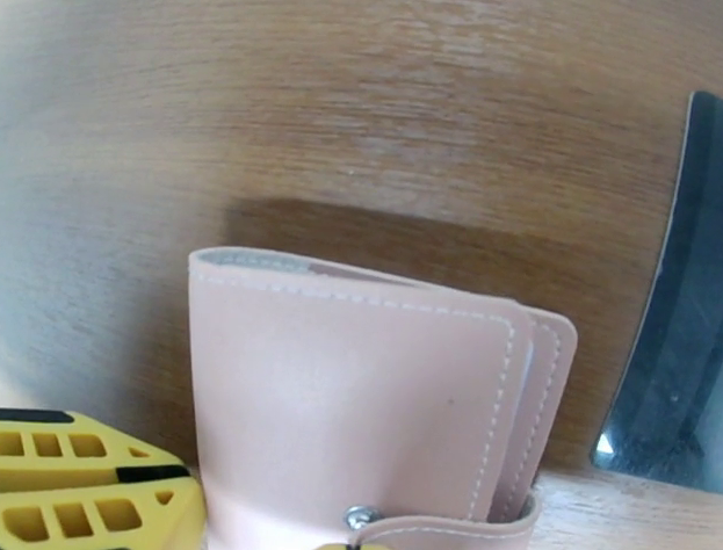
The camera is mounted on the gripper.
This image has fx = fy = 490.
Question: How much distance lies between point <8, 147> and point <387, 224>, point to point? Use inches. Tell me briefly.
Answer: Estimated: 5.4 in.

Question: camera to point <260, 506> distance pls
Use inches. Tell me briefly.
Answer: Close to 3.8 in.

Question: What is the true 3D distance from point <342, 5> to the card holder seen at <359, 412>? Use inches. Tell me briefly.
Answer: About 3.3 in apart.

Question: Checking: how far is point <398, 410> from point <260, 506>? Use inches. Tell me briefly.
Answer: Estimated: 1.6 in.

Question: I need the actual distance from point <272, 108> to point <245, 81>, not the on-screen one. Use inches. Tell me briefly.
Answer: Around 0.4 in, point to point.

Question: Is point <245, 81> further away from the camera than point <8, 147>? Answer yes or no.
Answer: No.

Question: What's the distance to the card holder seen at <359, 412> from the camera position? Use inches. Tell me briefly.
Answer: Somewhere near 3.5 in.

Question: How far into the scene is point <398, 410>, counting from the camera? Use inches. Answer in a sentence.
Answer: It's 3.4 in away.

